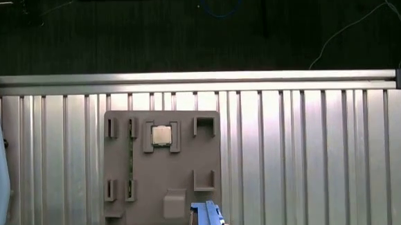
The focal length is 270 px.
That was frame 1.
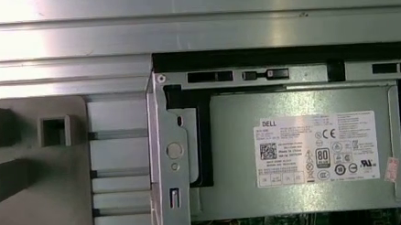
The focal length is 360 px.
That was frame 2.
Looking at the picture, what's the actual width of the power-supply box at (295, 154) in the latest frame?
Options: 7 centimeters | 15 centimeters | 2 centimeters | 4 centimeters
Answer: 7 centimeters
